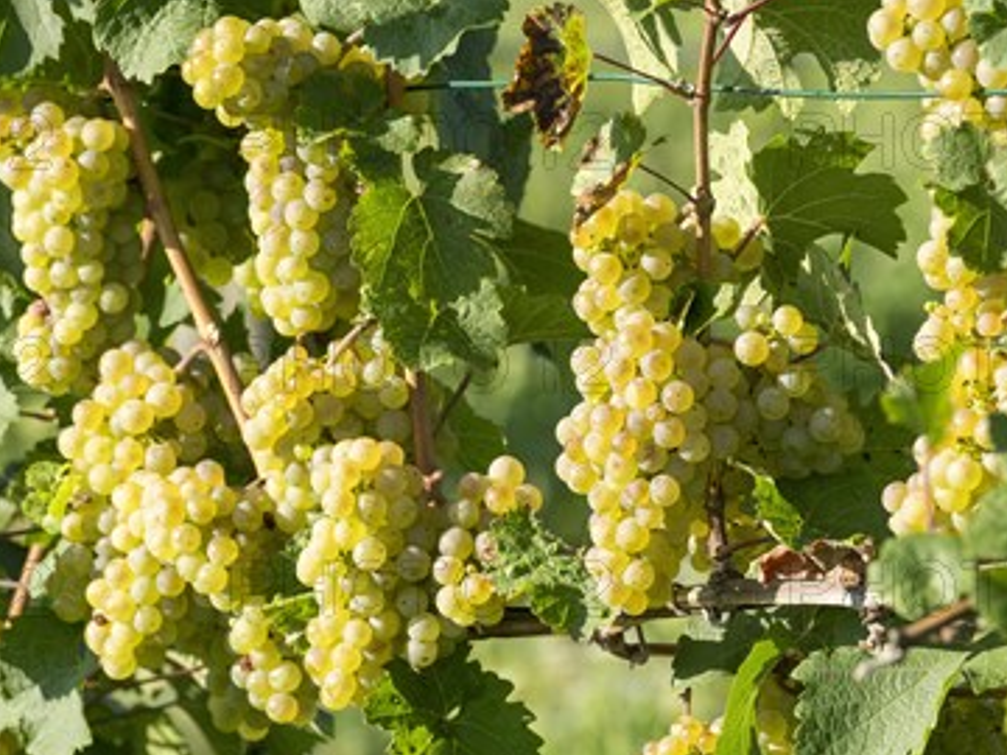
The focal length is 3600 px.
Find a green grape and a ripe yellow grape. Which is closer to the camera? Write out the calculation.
Green grape: pixel (675, 398), depth ≈ 139.3 cm
Ripe yellow grape: pixel (68, 236), depth ≈ 156.6 cm
Comparison: 139.3 < 156.6
Answer: green grape
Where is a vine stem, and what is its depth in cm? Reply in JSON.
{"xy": [174, 244], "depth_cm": 157.7}
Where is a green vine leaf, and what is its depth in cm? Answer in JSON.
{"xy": [434, 261], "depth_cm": 147.0}
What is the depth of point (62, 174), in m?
1.552
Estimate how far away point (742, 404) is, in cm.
142.3
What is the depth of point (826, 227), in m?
1.490
